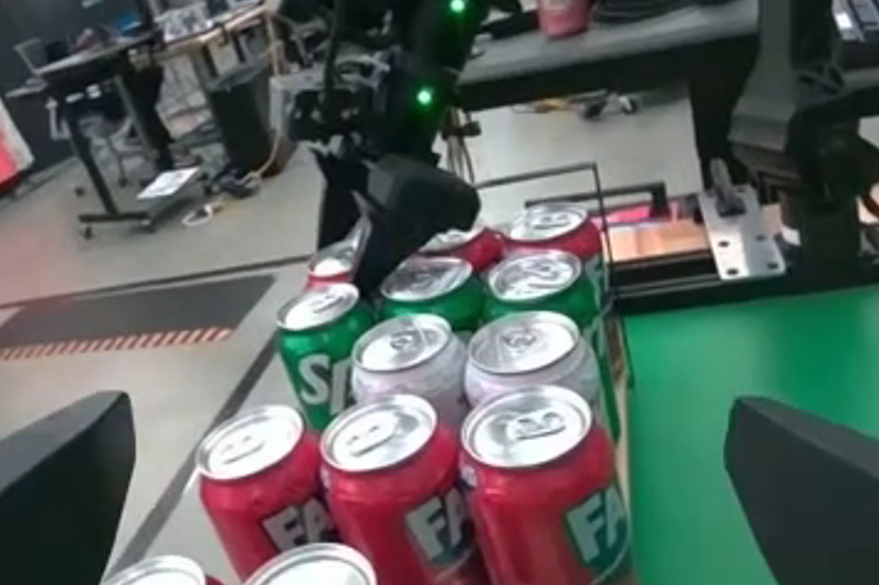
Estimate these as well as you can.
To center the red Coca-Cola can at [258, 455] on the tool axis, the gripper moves 0.06m to the left and 0.15m down.
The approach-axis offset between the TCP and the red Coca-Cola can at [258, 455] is 0.23m.
